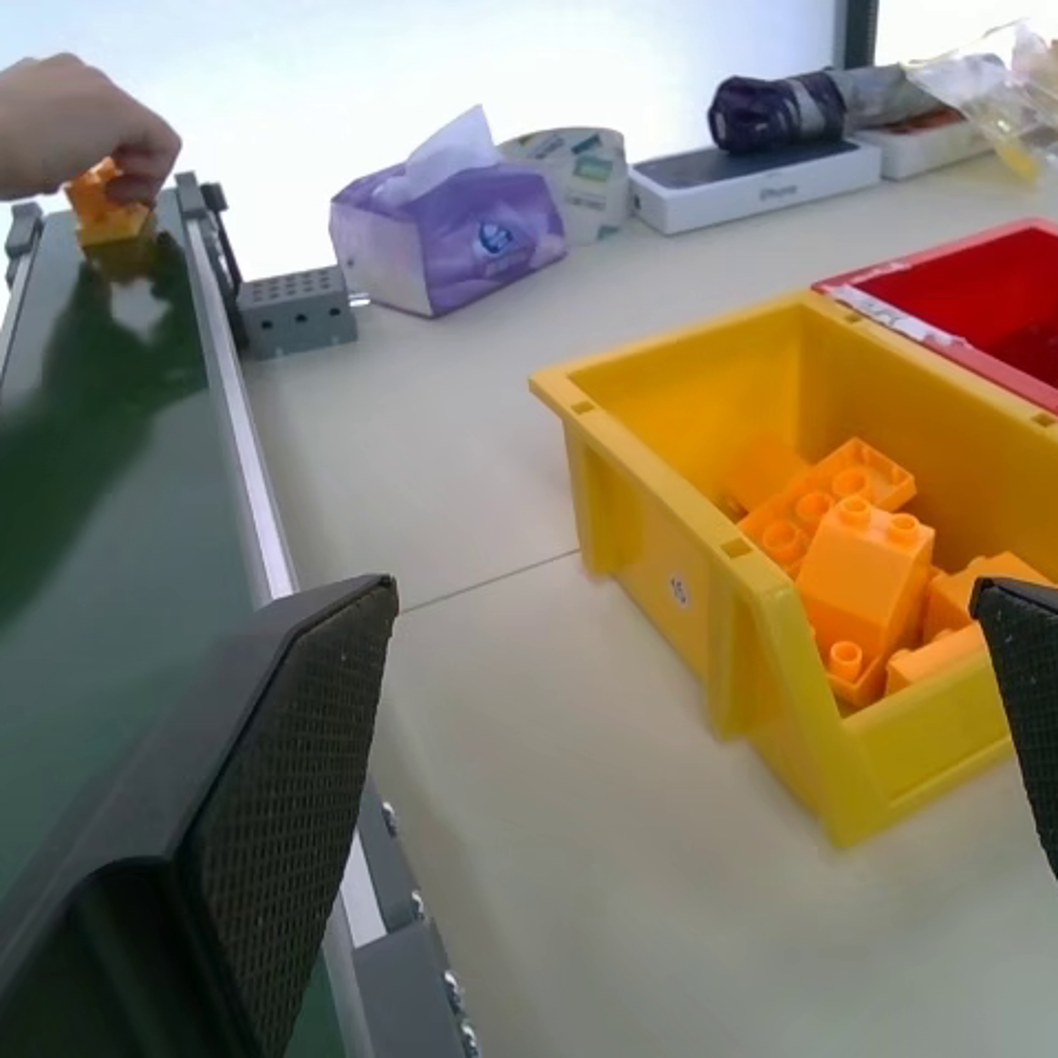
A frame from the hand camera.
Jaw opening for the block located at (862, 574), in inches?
Probably around 1.4 inches.
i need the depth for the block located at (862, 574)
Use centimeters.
Looks like 25.3 centimeters.
